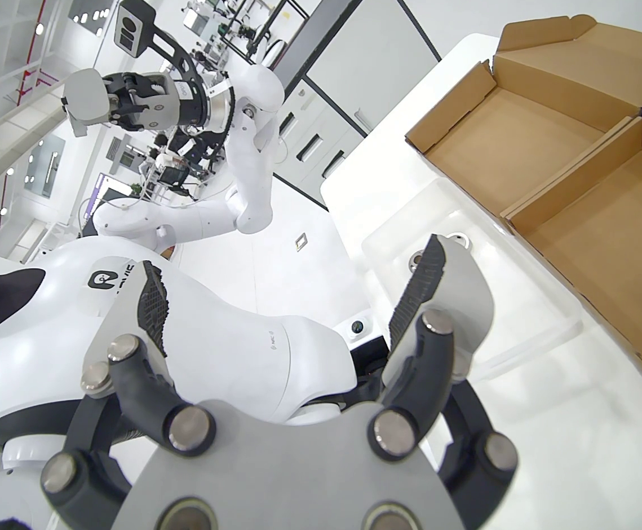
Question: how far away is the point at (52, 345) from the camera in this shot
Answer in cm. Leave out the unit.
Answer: 27.2

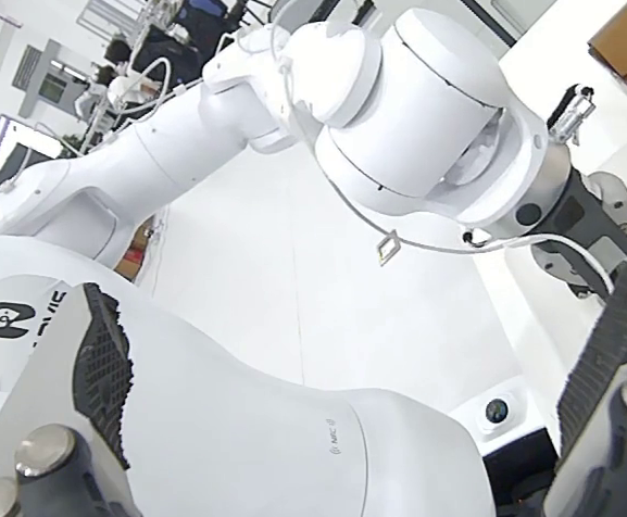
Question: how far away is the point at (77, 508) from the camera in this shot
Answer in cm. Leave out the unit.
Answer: 7.4

